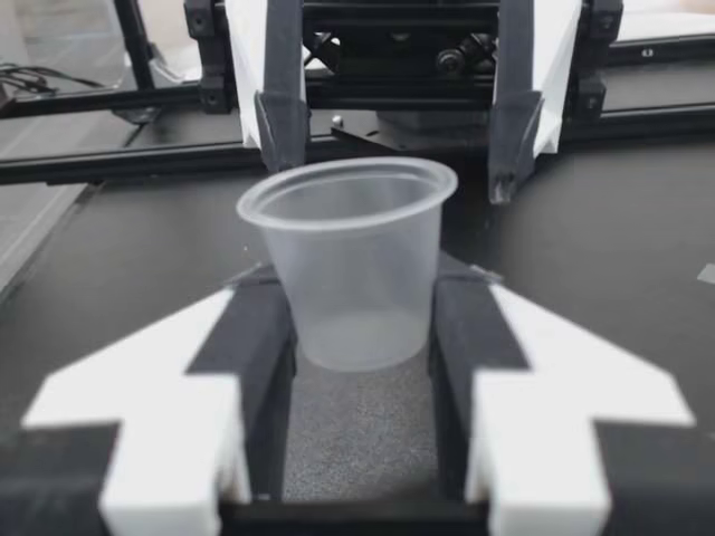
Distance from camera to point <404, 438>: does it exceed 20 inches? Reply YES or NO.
NO
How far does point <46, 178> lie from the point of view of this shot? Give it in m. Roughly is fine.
Around 0.65 meters.
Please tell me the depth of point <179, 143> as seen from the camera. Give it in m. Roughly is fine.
About 0.68 meters.
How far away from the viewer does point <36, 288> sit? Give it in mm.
It's about 494 millimeters away.
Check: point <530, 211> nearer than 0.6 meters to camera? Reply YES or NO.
YES
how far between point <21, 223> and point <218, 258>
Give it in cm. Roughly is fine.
~20 centimeters
